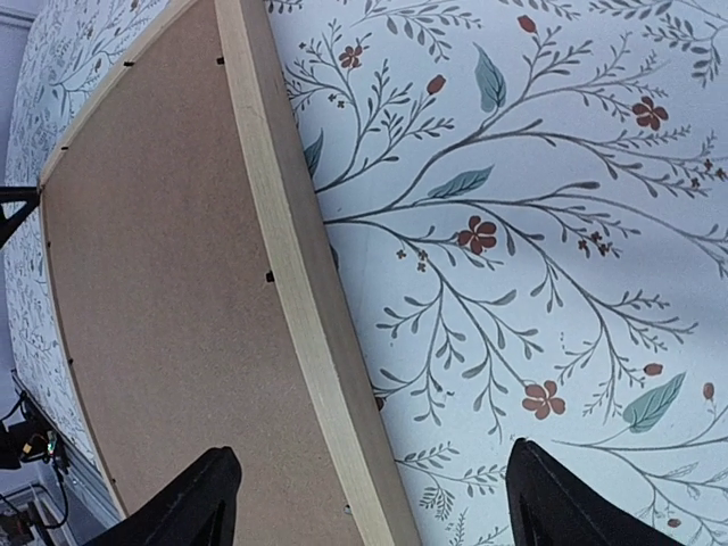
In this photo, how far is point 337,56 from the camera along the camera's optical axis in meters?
0.174

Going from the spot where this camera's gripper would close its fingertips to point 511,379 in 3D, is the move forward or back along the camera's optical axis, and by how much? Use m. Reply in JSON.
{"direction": "forward", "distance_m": 0.059}

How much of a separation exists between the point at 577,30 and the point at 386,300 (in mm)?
148

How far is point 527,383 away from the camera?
0.149 metres

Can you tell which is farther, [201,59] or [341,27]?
[201,59]

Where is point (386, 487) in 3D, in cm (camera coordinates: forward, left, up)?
(16.5, -1.0, -10.3)

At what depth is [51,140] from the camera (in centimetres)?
35.0

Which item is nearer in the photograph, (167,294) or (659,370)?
(659,370)

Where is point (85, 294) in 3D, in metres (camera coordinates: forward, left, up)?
(0.277, 0.244, -0.020)

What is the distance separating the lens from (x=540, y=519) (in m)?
0.074

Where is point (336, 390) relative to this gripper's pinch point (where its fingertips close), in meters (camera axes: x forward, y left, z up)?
(0.069, 0.014, 0.000)

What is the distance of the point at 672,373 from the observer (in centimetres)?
12.1

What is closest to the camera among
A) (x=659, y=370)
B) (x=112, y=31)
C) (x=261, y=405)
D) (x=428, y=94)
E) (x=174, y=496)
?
(x=174, y=496)

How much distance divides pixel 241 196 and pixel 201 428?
0.146 meters

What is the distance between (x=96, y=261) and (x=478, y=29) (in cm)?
31.0

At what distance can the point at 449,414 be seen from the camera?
166 mm

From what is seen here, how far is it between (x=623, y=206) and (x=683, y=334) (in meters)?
0.058

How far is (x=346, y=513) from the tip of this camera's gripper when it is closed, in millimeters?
106

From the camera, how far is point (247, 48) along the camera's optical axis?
16.8cm

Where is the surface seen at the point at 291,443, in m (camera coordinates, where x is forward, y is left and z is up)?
(0.182, 0.038, -0.088)

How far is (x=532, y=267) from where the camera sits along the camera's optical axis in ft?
0.476

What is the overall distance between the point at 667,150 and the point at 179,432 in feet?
1.029

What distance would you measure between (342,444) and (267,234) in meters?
0.101

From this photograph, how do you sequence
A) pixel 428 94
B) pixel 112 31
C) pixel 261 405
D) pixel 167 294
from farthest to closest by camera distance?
pixel 112 31 > pixel 167 294 > pixel 261 405 > pixel 428 94

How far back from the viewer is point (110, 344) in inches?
10.31

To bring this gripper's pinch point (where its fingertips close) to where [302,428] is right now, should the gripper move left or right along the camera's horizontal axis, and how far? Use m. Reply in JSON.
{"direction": "left", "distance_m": 0.033}
